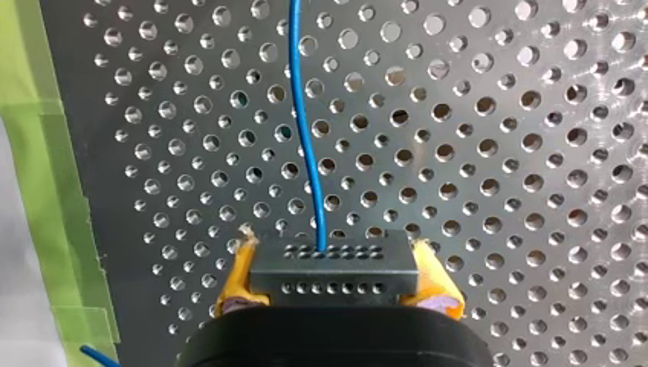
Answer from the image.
Has the dark grey connector seen at (x=333, y=265) got more than 80 mm of space between it and the camera?
a: Yes b: No
a
Give the depth of the perforated table seen at (x=495, y=153) relative to the camera.
a: 1026 mm b: 481 mm c: 226 mm d: 106 mm
c
Distance between point (x=20, y=196) and point (x=569, y=97) please
a: 462 mm b: 305 mm c: 701 mm
b
Taking depth into account, what's the distance between the perforated table seen at (x=495, y=153) and the dark grey connector seen at (x=333, y=265)?
a: 93 mm b: 59 mm c: 146 mm d: 229 mm
c
Would you say point (x=332, y=77) or point (x=22, y=344) is farther from the camera?
a: point (x=332, y=77) b: point (x=22, y=344)
b
the depth at point (x=9, y=69)?
a: 251 mm b: 122 mm
a
Camera distance of point (x=205, y=127)?
a: 165 mm b: 244 mm
b
closest to cam between point (x=20, y=196) and point (x=569, y=97)?
a: point (x=569, y=97) b: point (x=20, y=196)
a
